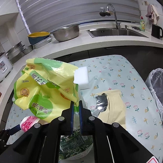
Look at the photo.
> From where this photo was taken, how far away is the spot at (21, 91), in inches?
4.5 in
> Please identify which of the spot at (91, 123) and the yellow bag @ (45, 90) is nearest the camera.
The spot at (91, 123)
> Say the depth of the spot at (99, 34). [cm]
77.8 cm
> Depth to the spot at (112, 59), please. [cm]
37.1 cm
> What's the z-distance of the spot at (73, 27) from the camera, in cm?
49.8 cm
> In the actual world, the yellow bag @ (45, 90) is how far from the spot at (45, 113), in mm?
44 mm
